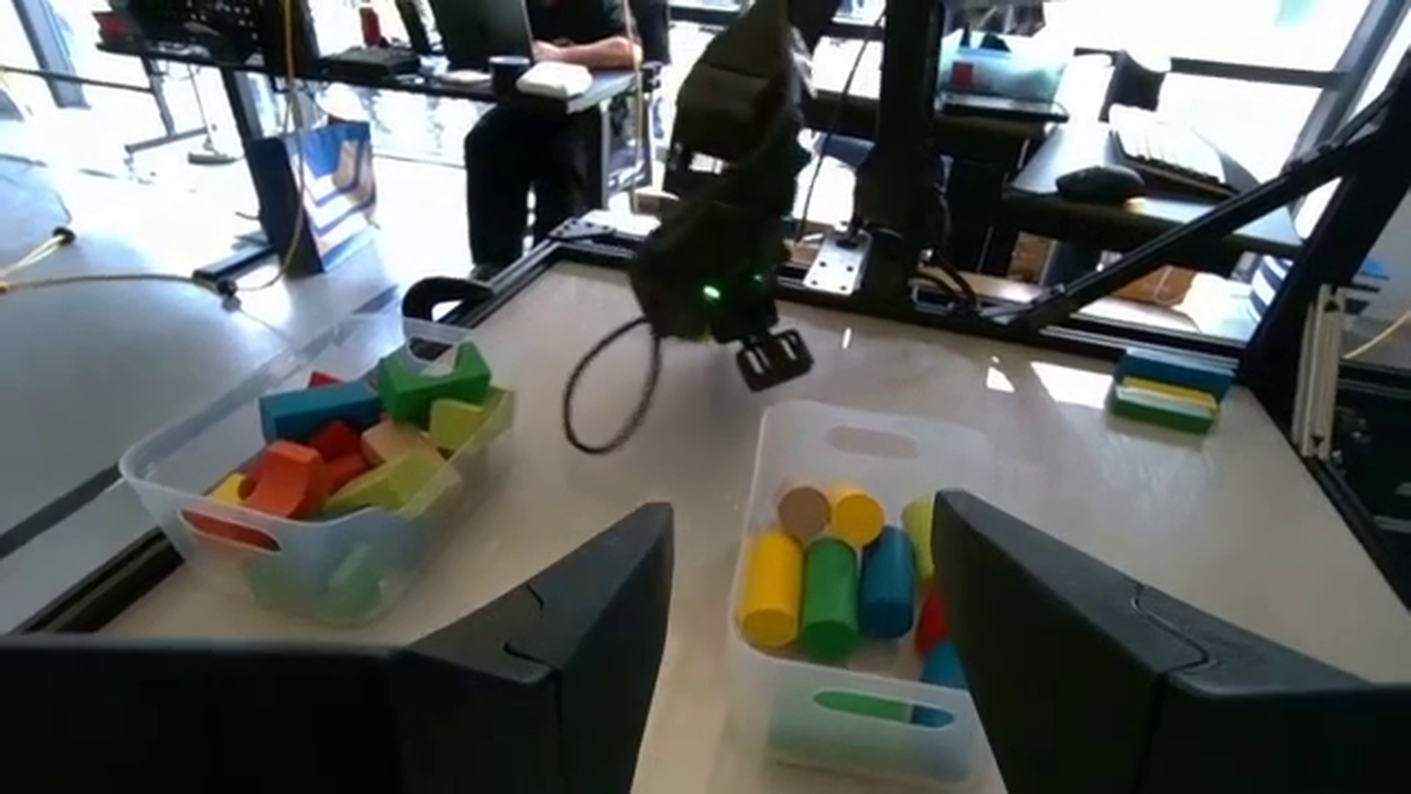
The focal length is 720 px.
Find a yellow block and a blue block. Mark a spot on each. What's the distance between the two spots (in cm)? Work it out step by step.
Yellow block: pixel (772, 587), depth ~ 37.6 cm
Blue block: pixel (296, 411), depth ~ 41.1 cm
Offset across the image ~ 28.8 cm
Depth offset = 41.1 - 37.6 = 3.5 cm
Total distance = sqrt(offset across the image**2 + depth offset**2) = sqrt(28.8**2 + 3.5**2) = 29.0 cm
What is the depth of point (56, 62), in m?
3.460
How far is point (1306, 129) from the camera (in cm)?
301.4
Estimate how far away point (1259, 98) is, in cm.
302.5
